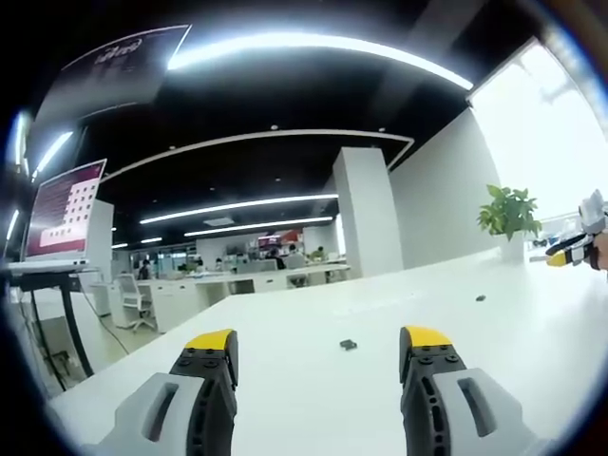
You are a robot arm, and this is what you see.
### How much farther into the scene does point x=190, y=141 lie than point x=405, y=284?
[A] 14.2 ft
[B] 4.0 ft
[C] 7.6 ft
B

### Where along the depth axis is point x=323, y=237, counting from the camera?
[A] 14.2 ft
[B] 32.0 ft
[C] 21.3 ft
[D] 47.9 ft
A

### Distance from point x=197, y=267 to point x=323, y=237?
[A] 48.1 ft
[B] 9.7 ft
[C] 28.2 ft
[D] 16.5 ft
B

